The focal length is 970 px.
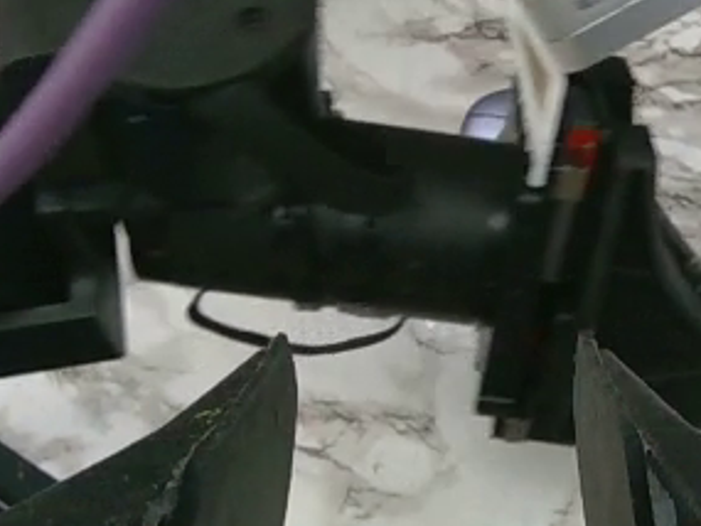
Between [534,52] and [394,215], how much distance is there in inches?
2.27

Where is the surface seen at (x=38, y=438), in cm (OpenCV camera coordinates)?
(-17.0, 9.7, 55.7)

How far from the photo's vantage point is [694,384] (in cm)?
28.7

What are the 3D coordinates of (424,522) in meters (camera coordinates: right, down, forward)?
(0.033, 0.115, 0.428)

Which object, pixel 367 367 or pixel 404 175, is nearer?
pixel 404 175

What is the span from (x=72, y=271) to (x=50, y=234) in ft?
0.039

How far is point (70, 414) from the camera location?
21.68 inches

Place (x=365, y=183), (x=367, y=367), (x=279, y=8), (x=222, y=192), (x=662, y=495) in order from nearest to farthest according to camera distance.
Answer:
1. (x=662, y=495)
2. (x=279, y=8)
3. (x=222, y=192)
4. (x=365, y=183)
5. (x=367, y=367)

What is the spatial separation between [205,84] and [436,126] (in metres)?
0.302

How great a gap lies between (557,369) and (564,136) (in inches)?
2.71

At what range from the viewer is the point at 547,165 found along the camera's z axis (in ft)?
0.809

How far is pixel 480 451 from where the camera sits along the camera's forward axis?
1.392 feet

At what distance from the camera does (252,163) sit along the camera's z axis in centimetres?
22.5

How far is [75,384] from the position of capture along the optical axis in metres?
0.555

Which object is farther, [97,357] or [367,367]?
[367,367]

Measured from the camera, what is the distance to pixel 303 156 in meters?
0.235

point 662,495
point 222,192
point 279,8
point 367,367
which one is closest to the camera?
point 662,495

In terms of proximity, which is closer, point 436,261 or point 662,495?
point 662,495

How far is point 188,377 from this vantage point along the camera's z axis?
518 millimetres

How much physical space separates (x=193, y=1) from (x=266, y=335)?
310 millimetres

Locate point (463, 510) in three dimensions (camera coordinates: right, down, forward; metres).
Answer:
(0.050, 0.108, 0.420)

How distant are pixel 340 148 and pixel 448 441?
215 mm

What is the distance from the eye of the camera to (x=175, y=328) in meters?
0.532
